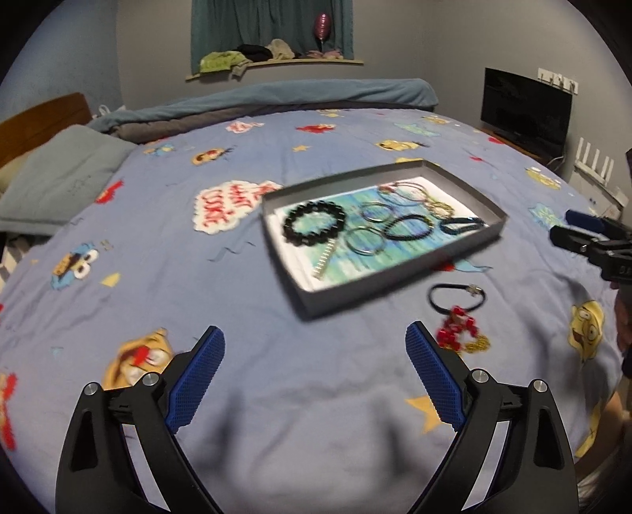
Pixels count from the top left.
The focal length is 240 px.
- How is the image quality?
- The image is a bit soft, with dim, even indoor light and wide-angle distortion.
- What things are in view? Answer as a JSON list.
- ["bed", "patterned bedsheet", "pillow", "shallow grey box", "bracelets", "red beaded item", "television", "curtain", "windowsill", "balloon", "clothes", "gripper jaws", "second gripper"]
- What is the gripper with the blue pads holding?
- Nothing; its jaws are open and empty.
- Which of these is closer to the viewer: the point at (137, 212) or the tray near (388, 275)?
- the tray near (388, 275)
